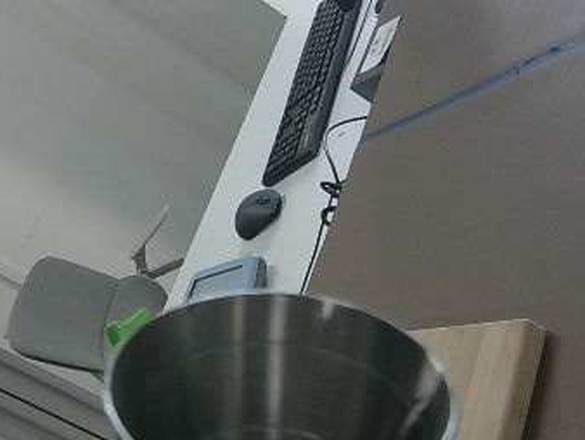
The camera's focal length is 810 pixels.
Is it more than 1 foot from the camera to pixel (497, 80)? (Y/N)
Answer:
Y
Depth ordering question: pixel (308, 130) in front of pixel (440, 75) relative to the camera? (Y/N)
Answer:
N
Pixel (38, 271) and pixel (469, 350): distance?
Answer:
Around 5.9 feet.
